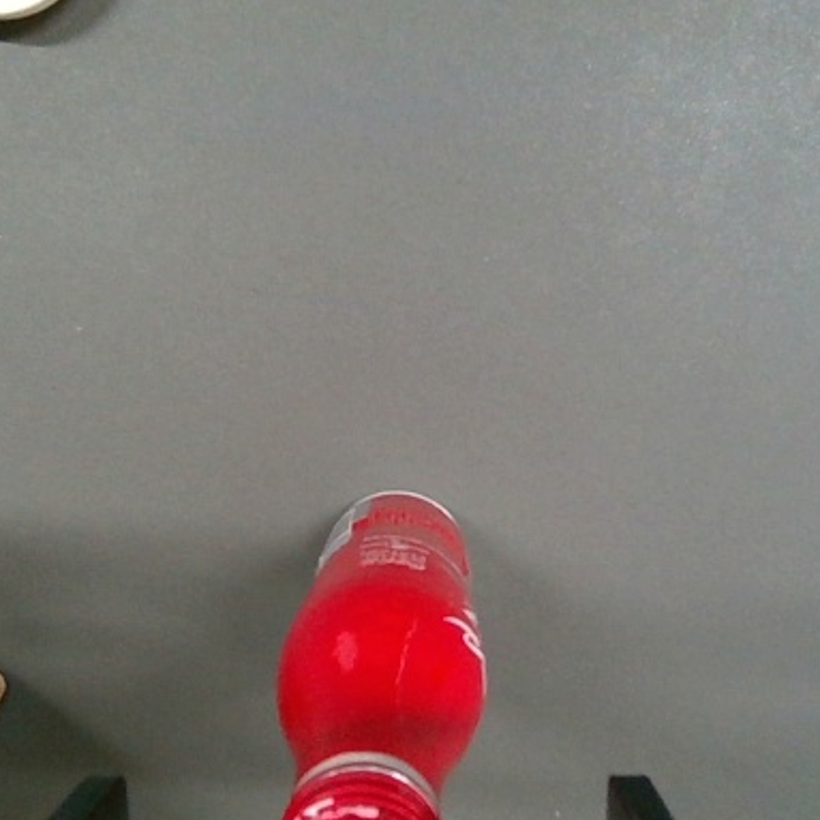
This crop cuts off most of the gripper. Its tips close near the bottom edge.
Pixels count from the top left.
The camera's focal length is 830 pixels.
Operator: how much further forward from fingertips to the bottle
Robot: ~24 mm.
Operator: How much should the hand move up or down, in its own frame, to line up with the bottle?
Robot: Up: 17 mm.
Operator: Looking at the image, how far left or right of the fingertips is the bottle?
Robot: Right: 4 mm.
